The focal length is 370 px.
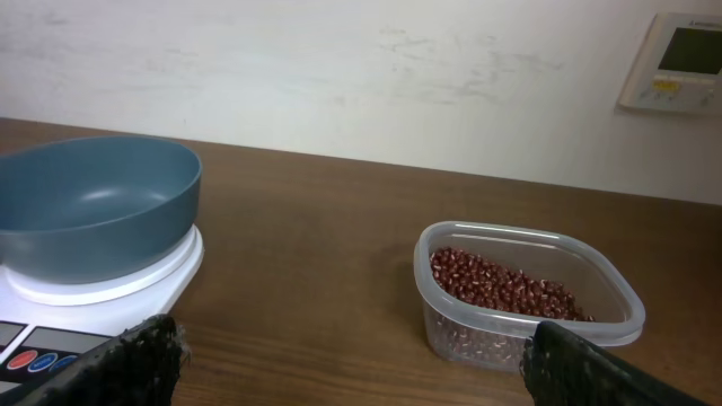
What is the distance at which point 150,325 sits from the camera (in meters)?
0.084

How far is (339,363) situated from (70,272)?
0.205 m

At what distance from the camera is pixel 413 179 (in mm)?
586

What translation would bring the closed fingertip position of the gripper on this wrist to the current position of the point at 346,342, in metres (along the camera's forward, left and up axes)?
(0.205, 0.009, -0.080)

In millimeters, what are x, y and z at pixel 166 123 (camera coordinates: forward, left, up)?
(636, 334, 137)

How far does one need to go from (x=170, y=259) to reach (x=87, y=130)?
0.497 m

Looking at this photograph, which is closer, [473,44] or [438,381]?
[438,381]

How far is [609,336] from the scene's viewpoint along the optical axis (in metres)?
0.234

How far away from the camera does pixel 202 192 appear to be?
491 mm

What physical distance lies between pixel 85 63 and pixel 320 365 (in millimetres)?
635

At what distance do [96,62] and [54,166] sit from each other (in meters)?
0.356

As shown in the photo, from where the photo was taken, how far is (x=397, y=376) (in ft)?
0.909

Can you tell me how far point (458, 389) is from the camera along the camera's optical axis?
0.893 feet

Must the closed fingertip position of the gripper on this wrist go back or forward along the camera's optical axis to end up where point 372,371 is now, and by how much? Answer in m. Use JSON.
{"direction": "forward", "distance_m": 0.184}

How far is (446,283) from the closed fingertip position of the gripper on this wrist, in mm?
218

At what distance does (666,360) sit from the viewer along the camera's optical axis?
312mm

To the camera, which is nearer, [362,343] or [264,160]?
[362,343]

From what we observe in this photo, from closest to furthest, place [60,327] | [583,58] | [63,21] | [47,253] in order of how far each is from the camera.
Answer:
[47,253] → [60,327] → [583,58] → [63,21]

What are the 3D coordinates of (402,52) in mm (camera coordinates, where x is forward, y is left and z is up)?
(541, -66, 222)

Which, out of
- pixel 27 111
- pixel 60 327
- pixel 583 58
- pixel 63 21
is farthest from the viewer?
pixel 27 111

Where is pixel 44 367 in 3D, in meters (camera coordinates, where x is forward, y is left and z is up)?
(0.239, 0.207, -0.109)

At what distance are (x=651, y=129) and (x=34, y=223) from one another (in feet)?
2.573

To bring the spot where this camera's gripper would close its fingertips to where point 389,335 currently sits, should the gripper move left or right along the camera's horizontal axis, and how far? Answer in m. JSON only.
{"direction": "right", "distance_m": 0.027}

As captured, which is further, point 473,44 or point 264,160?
point 264,160

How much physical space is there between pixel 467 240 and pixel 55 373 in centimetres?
30.9

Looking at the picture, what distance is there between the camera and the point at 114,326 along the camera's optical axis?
26.7 centimetres

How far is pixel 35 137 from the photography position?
602 mm
